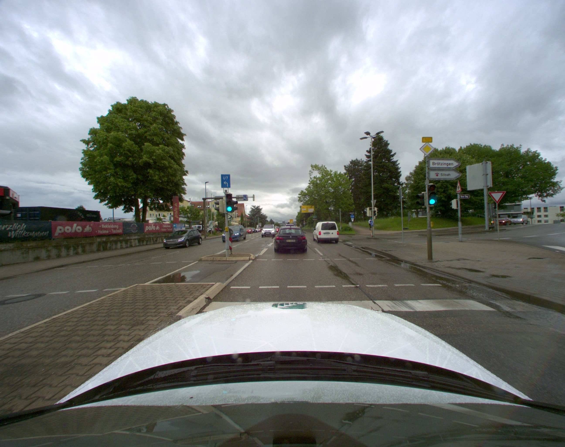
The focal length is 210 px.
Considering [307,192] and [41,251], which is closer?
[41,251]

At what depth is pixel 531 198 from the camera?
53.0m

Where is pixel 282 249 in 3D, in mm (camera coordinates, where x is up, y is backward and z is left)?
(-1494, -11743, 240)

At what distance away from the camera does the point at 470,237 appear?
16246 mm

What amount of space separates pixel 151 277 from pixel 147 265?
3043 millimetres

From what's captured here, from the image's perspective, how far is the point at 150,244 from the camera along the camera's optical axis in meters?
19.7

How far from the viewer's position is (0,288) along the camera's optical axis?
6.01 meters

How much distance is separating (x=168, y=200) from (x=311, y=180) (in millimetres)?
27263

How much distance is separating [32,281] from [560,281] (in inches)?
577

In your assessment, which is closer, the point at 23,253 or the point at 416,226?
the point at 23,253

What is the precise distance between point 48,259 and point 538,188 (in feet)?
254

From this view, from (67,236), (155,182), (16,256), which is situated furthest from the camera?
(155,182)

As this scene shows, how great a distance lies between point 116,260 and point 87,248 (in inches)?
171

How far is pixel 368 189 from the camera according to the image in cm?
4718

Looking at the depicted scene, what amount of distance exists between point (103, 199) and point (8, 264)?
18703 mm

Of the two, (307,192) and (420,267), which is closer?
(420,267)

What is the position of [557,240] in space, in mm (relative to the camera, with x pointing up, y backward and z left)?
(-1069, -12499, -16055)

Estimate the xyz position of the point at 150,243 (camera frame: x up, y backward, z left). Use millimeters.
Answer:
(-1989, -19860, 12756)

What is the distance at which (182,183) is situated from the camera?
30.4 m

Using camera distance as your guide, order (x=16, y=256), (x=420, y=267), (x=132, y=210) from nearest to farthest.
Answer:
(x=420, y=267) → (x=16, y=256) → (x=132, y=210)

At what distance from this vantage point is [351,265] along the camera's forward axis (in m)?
7.72

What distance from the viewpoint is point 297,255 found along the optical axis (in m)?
10.6

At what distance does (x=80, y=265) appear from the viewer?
974 centimetres
